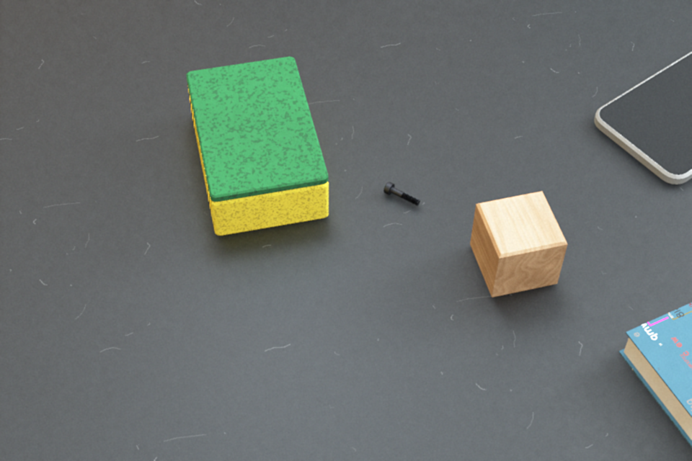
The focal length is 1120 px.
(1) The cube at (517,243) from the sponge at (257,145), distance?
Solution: 16.4 cm
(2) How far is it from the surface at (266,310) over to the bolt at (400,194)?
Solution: 11.4 cm
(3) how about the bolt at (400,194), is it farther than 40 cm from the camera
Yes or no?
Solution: yes
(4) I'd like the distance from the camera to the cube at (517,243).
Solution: 61.4 cm
